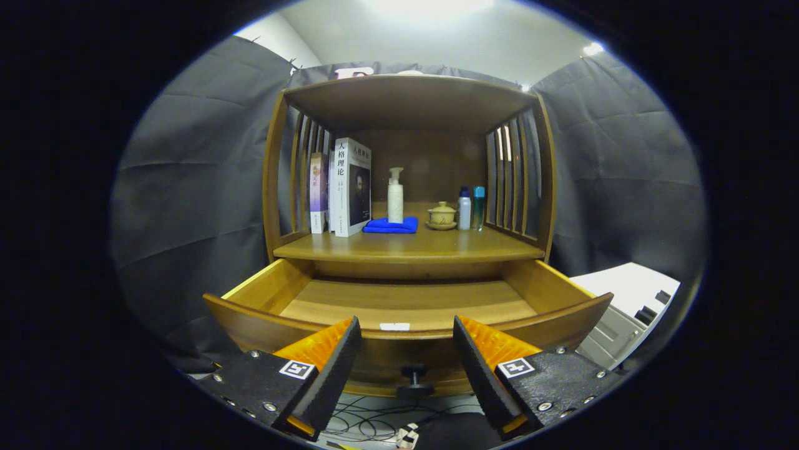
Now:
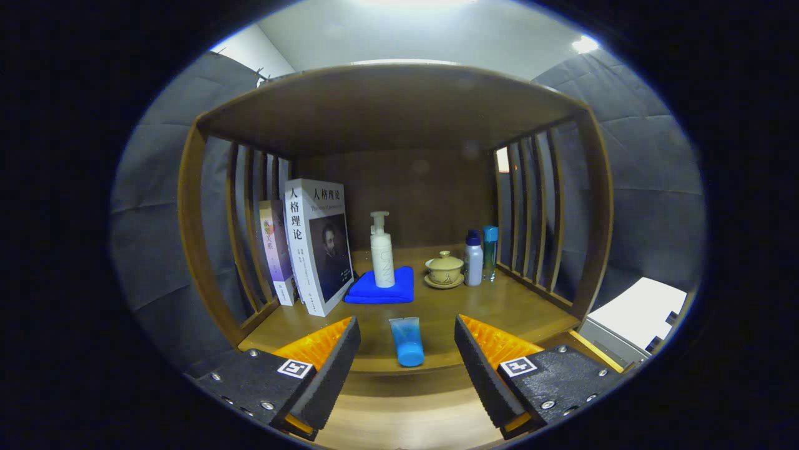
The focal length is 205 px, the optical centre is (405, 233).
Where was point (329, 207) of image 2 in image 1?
[362, 162]
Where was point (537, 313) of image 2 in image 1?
[509, 244]
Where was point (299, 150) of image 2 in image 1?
[339, 126]
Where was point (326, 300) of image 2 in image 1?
[351, 224]
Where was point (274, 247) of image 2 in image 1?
[317, 185]
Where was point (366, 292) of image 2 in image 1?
[380, 224]
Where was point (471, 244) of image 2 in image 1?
[462, 196]
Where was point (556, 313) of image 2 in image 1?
[526, 247]
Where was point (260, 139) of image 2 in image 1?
[317, 112]
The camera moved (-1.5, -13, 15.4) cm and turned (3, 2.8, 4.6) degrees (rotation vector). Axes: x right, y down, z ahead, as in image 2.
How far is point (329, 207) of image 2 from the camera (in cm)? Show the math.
In image 1: (362, 162)
Lens distortion: too large to triangulate
Depth ~ 38.2 cm
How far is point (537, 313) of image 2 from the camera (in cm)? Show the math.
In image 1: (509, 244)
Lens distortion: too large to triangulate
Depth ~ 27.9 cm
